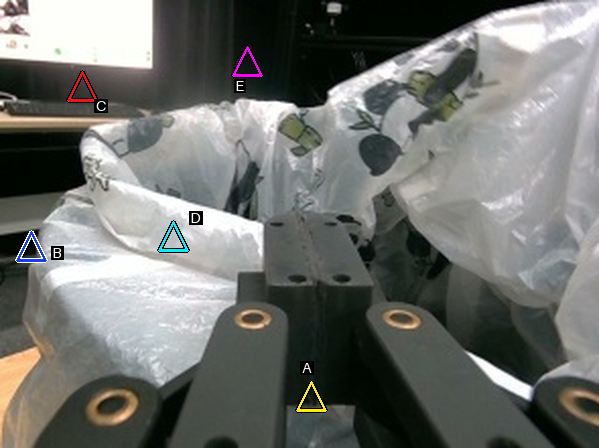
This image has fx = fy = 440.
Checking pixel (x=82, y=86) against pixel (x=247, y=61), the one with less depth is pixel (x=247, y=61).
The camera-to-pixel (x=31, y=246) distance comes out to 6.3 ft.
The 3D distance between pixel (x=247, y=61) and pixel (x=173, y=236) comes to 4.3 ft.
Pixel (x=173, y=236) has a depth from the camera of 0.6 ft.
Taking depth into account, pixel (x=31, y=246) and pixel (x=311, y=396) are 7.2 ft apart.
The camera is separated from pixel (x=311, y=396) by 0.3 ft.
